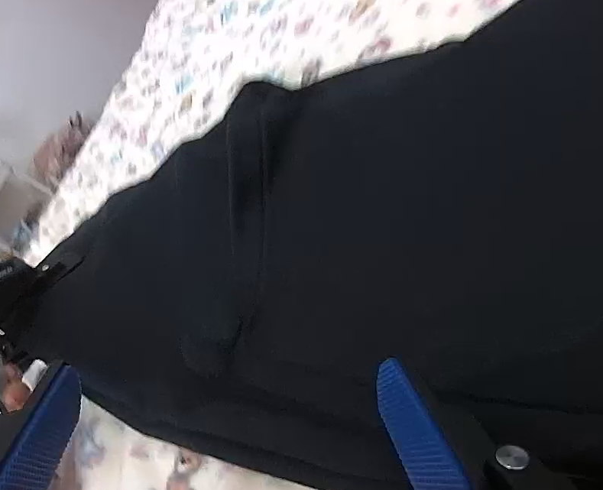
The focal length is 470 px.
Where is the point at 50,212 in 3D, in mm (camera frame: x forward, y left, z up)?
(744, 435, 58)

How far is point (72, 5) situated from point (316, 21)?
2840 mm

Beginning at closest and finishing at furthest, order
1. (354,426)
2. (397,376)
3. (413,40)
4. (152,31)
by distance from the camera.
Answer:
(397,376), (354,426), (413,40), (152,31)

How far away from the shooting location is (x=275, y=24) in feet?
1.536

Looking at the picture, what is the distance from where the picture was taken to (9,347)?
0.326m

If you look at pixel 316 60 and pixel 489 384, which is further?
pixel 316 60

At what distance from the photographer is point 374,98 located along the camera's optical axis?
0.674 feet

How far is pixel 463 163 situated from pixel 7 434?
15.8 cm

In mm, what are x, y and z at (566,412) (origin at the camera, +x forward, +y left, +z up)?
(101, -69, -42)

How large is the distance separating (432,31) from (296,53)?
0.176 m

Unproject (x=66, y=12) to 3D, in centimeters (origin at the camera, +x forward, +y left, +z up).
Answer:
(243.1, 142.1, 147.0)

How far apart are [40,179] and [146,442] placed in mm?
2286

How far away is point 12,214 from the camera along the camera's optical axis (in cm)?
196.7

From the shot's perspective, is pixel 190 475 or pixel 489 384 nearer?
pixel 489 384

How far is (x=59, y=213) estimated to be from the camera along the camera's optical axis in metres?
0.716

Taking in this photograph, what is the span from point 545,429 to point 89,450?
0.837ft

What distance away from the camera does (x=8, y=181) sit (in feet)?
6.431

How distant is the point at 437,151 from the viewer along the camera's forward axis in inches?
6.68

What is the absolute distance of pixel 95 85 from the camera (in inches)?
99.38

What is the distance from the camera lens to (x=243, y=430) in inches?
6.61

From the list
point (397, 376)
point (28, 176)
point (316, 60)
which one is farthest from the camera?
point (28, 176)

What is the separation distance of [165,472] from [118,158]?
22.83 inches

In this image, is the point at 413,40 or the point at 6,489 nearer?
the point at 6,489
